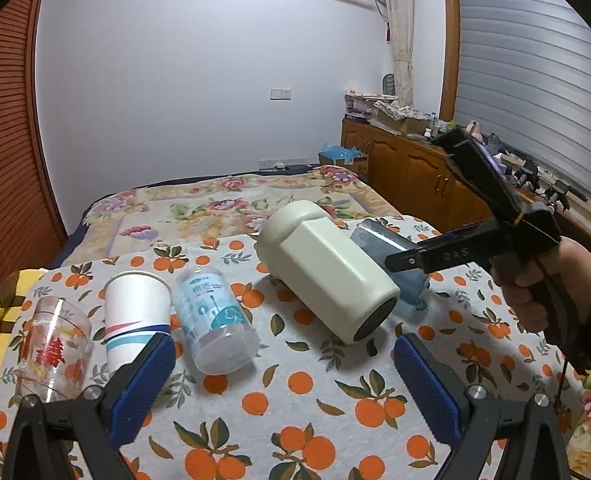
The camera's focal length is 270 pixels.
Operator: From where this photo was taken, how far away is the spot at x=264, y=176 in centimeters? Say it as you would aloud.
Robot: one hundred thirty-seven centimetres
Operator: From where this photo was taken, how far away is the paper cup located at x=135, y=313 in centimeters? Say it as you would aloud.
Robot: seventeen centimetres
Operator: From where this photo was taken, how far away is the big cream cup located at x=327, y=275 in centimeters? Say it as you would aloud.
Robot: twenty-two centimetres
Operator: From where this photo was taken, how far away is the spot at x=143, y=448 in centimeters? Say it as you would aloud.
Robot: twelve centimetres
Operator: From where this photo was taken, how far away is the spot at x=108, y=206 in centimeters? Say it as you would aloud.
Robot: one hundred centimetres
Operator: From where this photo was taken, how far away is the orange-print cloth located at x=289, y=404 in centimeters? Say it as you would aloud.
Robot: eighteen centimetres
